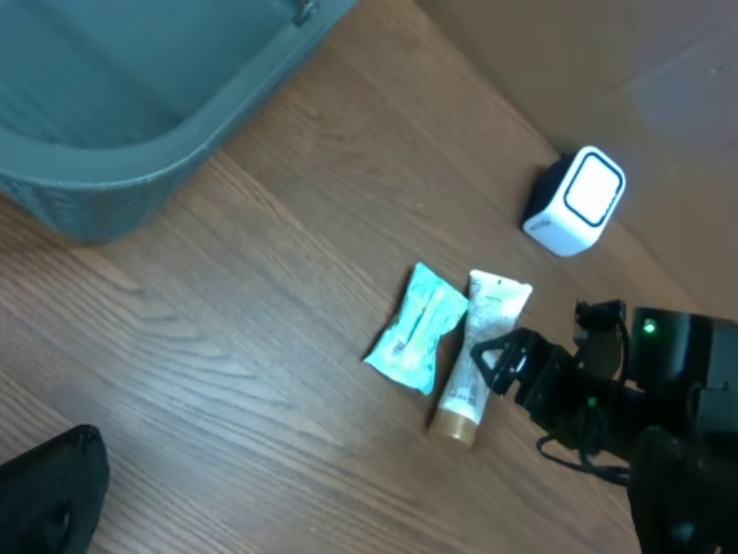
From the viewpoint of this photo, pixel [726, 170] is 0.645 meters away.
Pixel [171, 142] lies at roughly 0.290 meters from the camera.
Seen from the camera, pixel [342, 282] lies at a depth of 0.542 meters.
